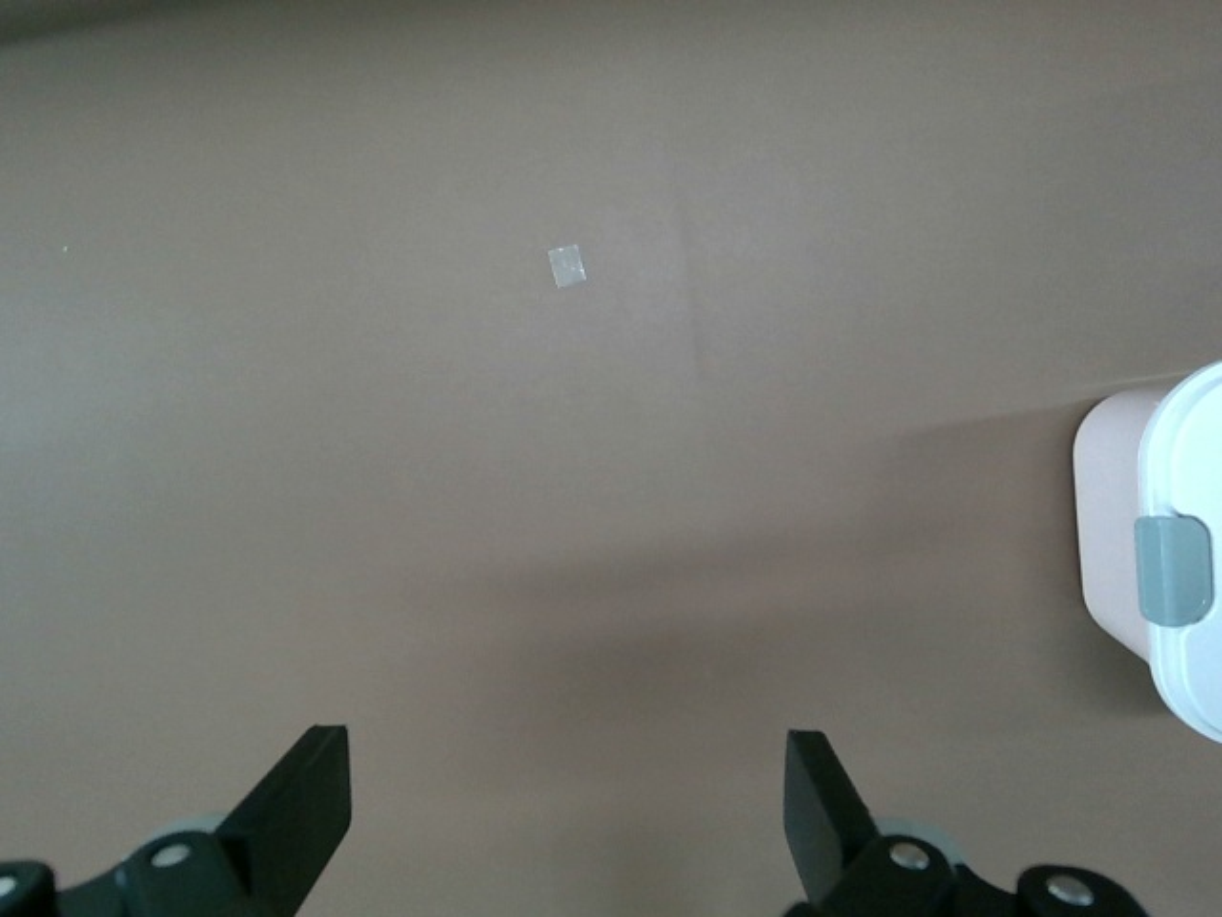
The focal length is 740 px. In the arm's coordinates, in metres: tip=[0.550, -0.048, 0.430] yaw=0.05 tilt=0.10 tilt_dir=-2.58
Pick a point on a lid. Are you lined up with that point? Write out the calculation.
Lid: pixel (1180, 444)
Spot straight below the gripper: (648, 477)
Offset right in the image: about 0.302 m
Offset up in the image: about 0.034 m
Image right, in the arm's axes = (cos(yaw), sin(yaw)) = (cos(0.05), sin(0.05)) = (0.999, 0.050)
Image up, in the arm's axes = (-sin(yaw), cos(yaw)) = (-0.050, 0.999)
Move = offset right * image right + offset up * image up = 0.302 * (0.999, 0.050) + 0.034 * (-0.050, 0.999) = (0.300, 0.049) m
Goal = tip + move = (0.550, -0.048) + (0.300, 0.049) = (0.850, 0.001) m
Distance to move = sqrt(0.300^2 + 0.049^2) = 0.304 m
Lined up (within 0.02 m)? 0.304 >= 0.02, so no
